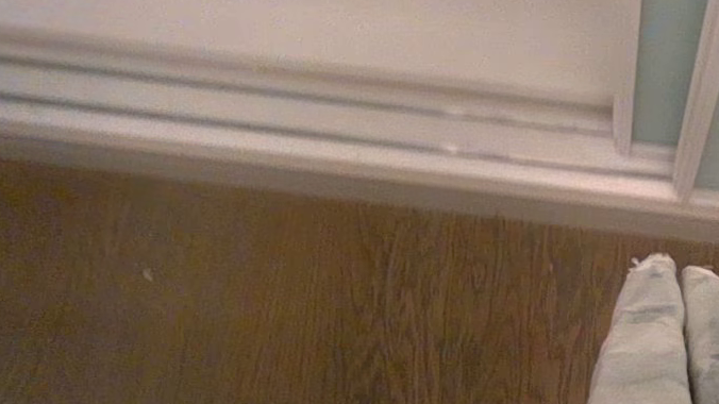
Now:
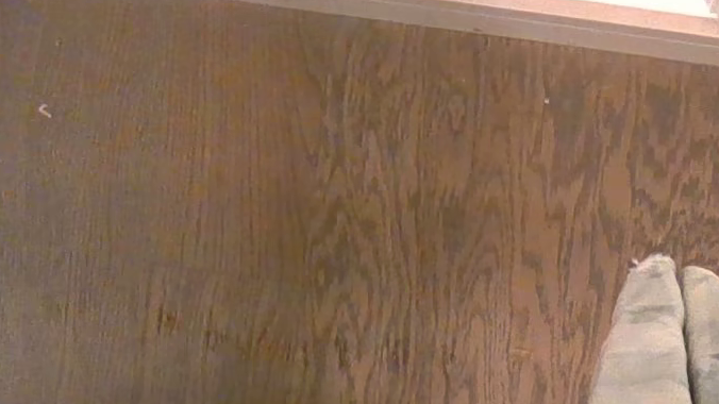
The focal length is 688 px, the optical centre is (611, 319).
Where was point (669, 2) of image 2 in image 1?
[645, 190]
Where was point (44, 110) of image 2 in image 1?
[148, 274]
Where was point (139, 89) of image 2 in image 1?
[226, 258]
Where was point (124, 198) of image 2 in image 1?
[199, 342]
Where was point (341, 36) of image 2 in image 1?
[391, 220]
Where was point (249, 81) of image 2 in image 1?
[314, 252]
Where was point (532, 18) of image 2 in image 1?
[541, 205]
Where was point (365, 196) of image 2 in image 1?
[399, 340]
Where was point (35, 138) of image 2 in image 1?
[135, 296]
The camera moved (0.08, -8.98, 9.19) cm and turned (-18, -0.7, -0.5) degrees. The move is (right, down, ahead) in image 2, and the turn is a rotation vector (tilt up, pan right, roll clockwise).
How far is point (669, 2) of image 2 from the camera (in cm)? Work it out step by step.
Same point in image 1: (645, 190)
Lens distortion: small
Corrected for the turn = (645, 190) rotated by (18, 0.7, 0.5) degrees = (660, -56)
Shift in y = -56 - 2 = -58 px
Pixels from centre = -56 - 319 = -375 px
Depth = (focal length * move down - pixels from centre * move ahead) / shift = (688 * (-8.98) - (-375) * 9.19) / (-58) = (-6178.24 - (-3446.25)) / (-58) = -2731.99 / (-58) = 47.1 cm
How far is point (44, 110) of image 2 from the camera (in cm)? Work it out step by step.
Same point in image 1: (148, 274)
Lens distortion: small
Corrected for the turn = (148, 274) rotated by (18, 0.7, 0.5) degrees = (128, 42)
Shift in x = 128 - 44 = 84 px
Pixels from centre = 128 - 611 = -483 px
Depth = (focal length * move right - pixels from centre * move ahead) / shift = (688 * 0.08 - (-483) * 9.19) / 84 = (55.04 - (-4438.77)) / 84 = 4493.81 / 84 = 53.5 cm
